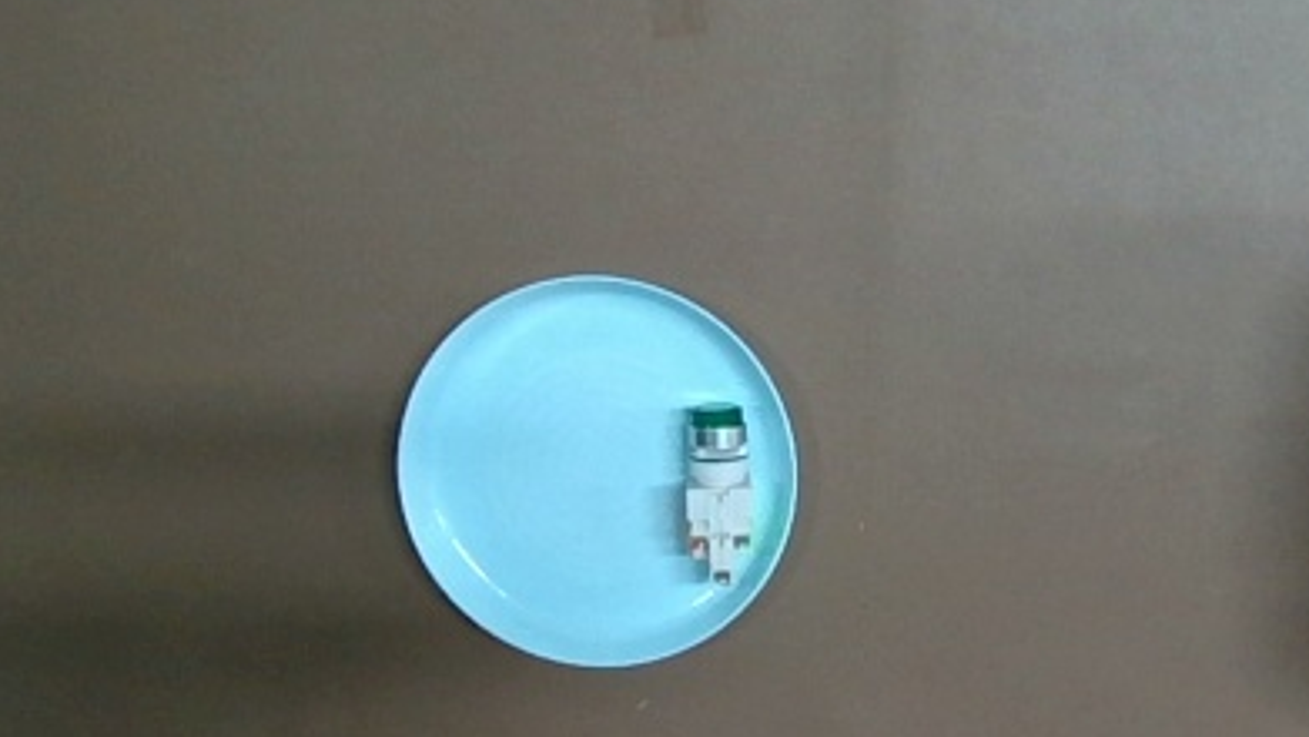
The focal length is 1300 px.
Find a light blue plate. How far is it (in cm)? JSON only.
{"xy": [544, 440], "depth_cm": 60.9}
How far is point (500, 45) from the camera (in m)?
0.572
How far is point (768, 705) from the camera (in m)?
0.641
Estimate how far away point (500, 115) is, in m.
0.579
